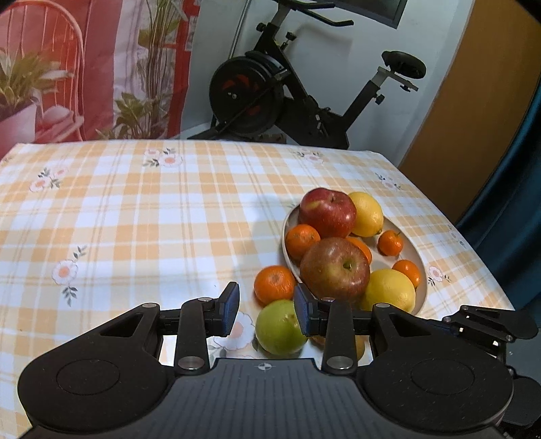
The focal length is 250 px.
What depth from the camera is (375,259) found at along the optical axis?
305mm

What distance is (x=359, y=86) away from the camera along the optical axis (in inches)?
45.36

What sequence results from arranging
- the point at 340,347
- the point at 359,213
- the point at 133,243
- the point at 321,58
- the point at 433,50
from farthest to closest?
the point at 321,58 > the point at 433,50 > the point at 359,213 > the point at 133,243 > the point at 340,347

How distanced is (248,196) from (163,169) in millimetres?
131

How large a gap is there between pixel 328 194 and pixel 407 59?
2.951 ft

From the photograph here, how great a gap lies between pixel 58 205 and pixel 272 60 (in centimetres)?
118.4

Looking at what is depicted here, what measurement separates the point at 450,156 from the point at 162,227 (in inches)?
34.52

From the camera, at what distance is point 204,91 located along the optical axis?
4.476 ft

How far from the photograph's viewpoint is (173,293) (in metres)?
0.214

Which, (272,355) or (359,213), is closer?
(272,355)

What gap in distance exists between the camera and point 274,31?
95.8 cm

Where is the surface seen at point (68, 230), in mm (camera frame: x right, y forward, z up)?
(-222, 223, -1)

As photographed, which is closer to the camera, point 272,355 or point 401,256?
point 272,355

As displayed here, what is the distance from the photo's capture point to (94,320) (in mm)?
171

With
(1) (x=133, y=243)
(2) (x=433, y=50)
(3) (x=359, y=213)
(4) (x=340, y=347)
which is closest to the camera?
(4) (x=340, y=347)

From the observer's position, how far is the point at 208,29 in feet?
3.481

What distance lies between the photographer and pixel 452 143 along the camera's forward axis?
63.5cm

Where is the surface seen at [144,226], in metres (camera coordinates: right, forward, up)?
(-0.134, 0.259, 0.004)

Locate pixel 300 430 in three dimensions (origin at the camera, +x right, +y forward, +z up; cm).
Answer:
(0.7, 3.9, -4.0)

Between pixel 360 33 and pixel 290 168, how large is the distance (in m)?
1.189

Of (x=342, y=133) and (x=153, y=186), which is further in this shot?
(x=342, y=133)

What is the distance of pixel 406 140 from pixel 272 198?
1.229 m

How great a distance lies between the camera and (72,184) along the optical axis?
0.270 m
